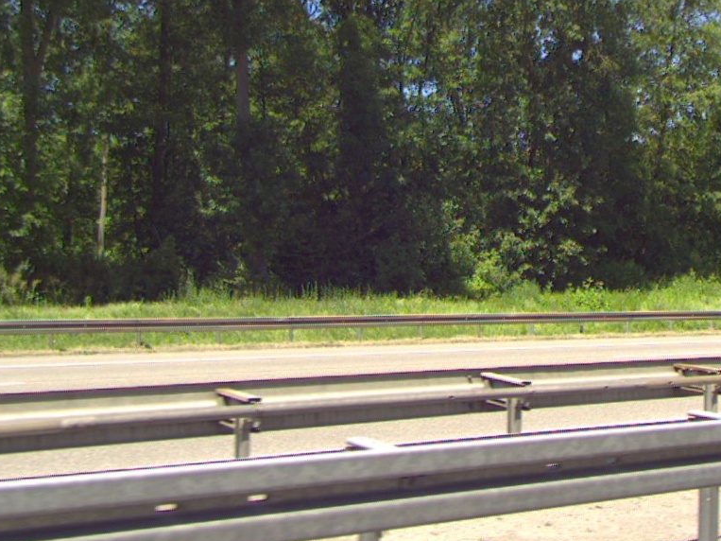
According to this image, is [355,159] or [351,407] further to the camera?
[355,159]

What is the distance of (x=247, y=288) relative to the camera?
35.1 metres

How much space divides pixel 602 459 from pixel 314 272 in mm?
37430

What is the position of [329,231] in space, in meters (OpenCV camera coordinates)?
(-1.38, -1.72, 42.55)

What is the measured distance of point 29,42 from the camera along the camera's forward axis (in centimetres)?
3650

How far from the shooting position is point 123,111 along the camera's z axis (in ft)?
149

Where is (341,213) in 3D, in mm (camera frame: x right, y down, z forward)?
(-844, -2509, 42711)

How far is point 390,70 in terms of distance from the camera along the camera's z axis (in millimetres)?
48204

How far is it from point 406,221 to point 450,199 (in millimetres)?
2696

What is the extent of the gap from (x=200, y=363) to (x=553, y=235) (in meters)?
32.1

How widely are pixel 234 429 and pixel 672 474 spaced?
7.85 feet

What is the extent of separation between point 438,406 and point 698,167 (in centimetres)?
5259

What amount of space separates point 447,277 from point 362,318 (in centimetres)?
1914

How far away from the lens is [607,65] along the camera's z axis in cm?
4392

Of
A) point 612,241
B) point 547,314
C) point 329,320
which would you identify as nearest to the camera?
point 329,320

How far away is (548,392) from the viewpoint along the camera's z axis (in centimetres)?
695

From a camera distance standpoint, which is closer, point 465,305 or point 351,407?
point 351,407

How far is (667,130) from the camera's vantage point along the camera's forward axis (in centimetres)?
5442

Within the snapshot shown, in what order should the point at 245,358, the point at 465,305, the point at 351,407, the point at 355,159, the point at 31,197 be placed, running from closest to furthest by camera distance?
the point at 351,407 < the point at 245,358 < the point at 465,305 < the point at 31,197 < the point at 355,159

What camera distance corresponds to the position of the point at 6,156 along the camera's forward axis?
35.9 metres

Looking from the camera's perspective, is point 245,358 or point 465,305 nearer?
point 245,358

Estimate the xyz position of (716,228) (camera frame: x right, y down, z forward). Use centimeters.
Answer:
(2174, -244, 5592)

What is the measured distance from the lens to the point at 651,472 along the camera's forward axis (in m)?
4.14
